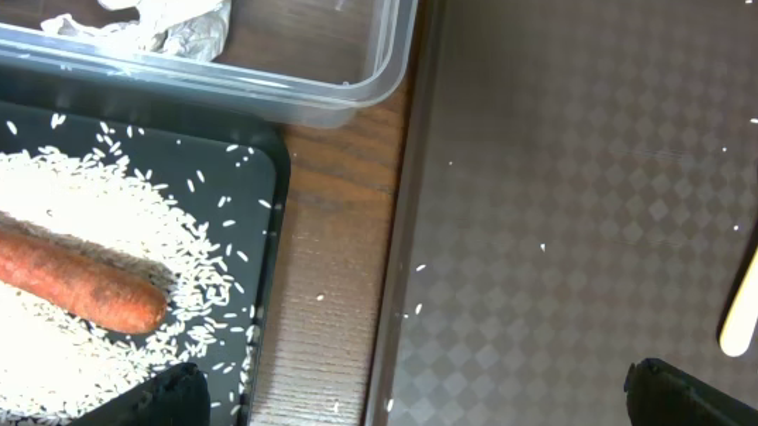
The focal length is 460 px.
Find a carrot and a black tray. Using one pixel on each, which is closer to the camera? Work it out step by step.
Carrot: pixel (95, 291), depth ≈ 21.1 cm
Black tray: pixel (618, 82), depth ≈ 29.9 cm
Depths: 21.1 < 29.9
Answer: carrot
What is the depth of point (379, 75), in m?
0.17
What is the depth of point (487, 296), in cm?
27.9
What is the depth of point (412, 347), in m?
0.27
